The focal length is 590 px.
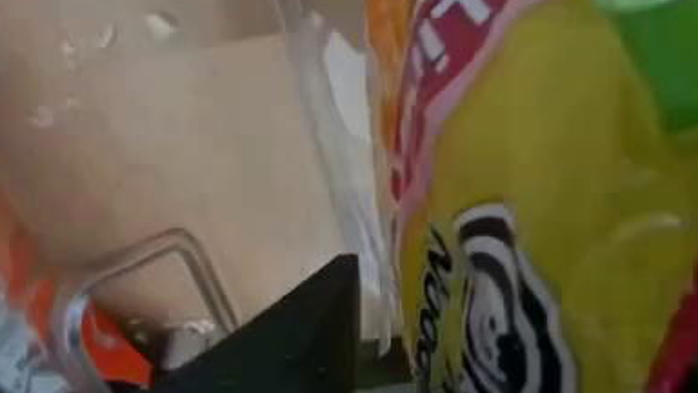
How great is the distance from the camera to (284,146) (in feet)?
0.547

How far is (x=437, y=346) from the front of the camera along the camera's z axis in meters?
0.086

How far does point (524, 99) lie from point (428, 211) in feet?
0.081

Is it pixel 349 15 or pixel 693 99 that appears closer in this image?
pixel 693 99

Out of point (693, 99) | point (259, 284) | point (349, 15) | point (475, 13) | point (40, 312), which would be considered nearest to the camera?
point (693, 99)

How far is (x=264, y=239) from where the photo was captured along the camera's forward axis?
188mm

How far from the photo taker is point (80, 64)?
0.495ft

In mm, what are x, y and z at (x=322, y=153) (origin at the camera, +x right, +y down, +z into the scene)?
(-7, -12, 168)

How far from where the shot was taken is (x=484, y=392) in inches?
2.96

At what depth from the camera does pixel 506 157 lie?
0.063 metres

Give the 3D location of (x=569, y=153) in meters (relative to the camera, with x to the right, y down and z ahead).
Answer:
(0.021, -0.004, 0.055)

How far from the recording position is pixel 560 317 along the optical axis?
6.0 cm

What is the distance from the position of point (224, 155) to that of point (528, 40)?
12.2 centimetres

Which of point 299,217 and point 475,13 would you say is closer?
point 475,13

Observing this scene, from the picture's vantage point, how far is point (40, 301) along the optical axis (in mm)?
170

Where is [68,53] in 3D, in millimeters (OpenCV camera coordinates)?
(-68, -35, 149)

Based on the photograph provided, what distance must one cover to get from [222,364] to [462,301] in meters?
0.030

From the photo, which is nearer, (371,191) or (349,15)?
(349,15)

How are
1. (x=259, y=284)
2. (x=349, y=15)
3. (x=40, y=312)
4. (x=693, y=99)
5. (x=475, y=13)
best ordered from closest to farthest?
(x=693, y=99) → (x=475, y=13) → (x=349, y=15) → (x=40, y=312) → (x=259, y=284)

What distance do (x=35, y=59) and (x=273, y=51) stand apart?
0.057 m

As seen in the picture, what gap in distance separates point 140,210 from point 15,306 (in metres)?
0.039

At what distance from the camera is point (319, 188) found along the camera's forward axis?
0.176 meters
